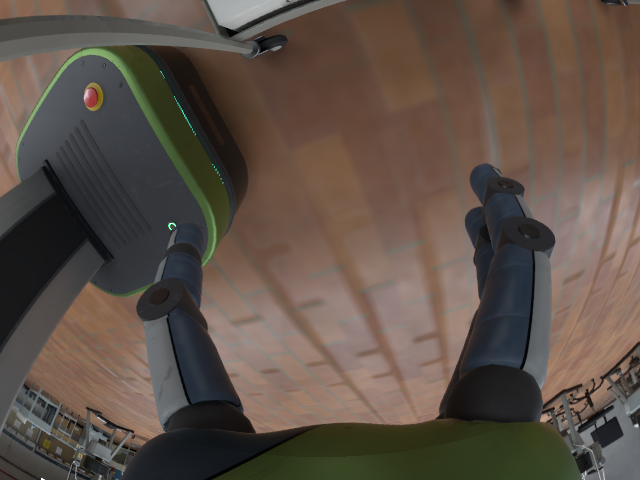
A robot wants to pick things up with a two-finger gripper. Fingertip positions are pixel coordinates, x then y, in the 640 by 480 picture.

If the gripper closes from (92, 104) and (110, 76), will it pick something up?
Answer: No

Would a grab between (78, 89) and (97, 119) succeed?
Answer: No

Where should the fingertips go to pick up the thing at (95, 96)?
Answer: [[91, 79], [95, 114]]

